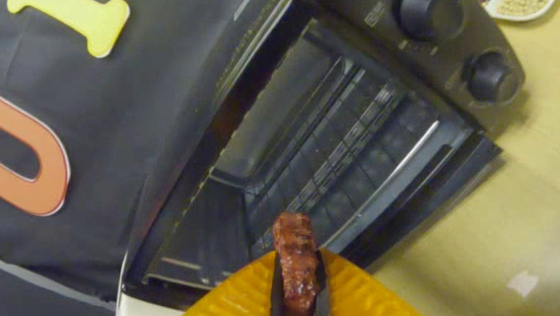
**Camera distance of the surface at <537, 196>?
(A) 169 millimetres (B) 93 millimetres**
(A)

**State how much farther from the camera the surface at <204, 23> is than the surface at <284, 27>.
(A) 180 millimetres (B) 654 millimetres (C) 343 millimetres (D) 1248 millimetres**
(C)

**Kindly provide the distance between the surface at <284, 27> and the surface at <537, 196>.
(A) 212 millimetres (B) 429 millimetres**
(A)

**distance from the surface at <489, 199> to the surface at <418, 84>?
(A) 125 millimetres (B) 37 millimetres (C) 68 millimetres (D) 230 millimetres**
(A)

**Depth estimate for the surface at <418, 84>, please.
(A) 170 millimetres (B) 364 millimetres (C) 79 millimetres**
(A)

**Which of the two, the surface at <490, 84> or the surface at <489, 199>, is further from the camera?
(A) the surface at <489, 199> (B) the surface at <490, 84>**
(A)

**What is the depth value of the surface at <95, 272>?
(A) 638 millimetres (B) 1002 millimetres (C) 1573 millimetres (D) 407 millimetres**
(A)

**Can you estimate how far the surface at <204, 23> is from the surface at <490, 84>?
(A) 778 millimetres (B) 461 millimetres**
(B)

